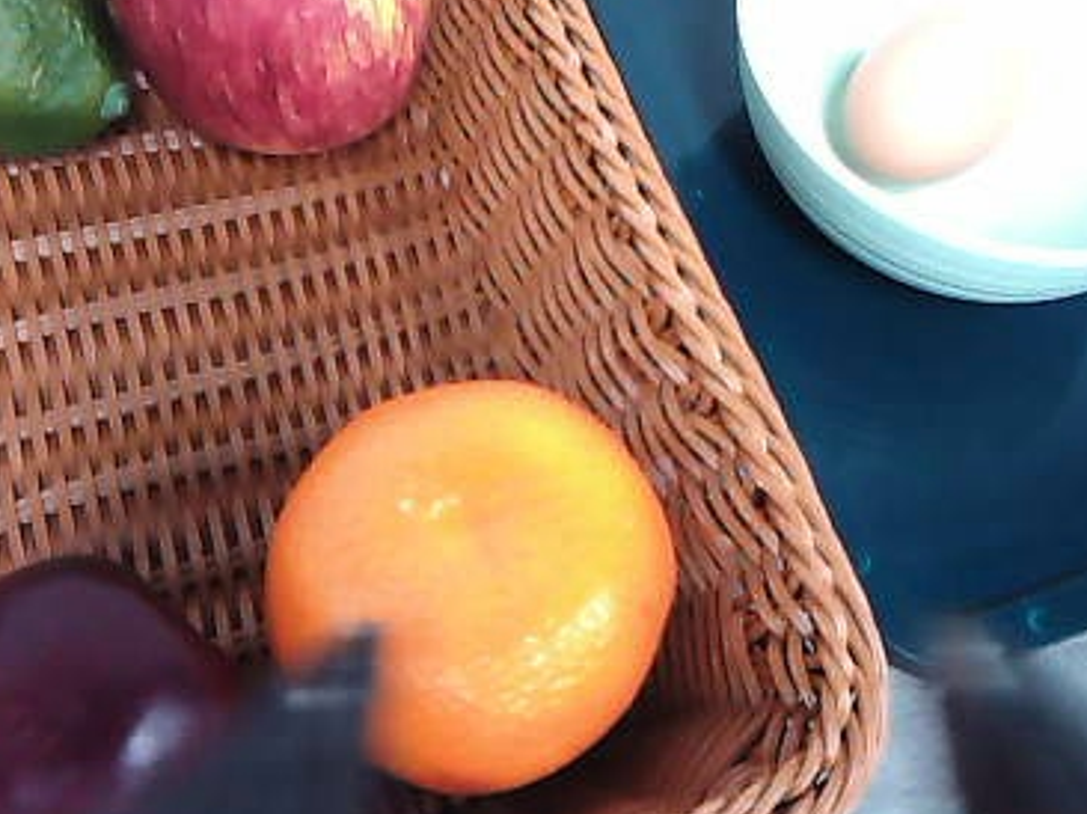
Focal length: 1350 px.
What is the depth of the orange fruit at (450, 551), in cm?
24.8
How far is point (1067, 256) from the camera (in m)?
0.31
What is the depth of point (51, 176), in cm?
32.9
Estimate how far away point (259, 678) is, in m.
0.28
